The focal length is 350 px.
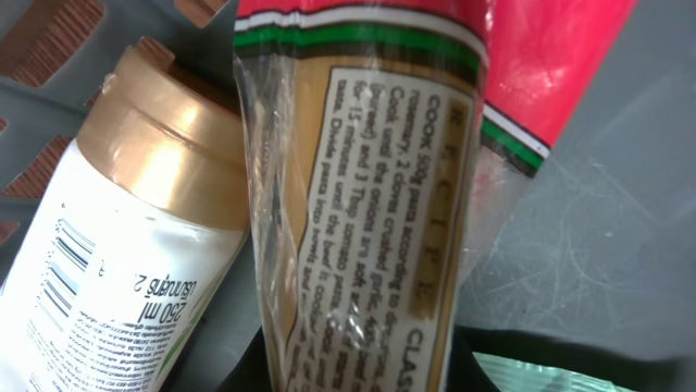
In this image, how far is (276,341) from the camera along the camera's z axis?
61mm

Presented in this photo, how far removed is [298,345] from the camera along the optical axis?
5.7 cm

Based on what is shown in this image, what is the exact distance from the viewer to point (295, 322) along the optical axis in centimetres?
5.8

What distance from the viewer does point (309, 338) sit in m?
0.056
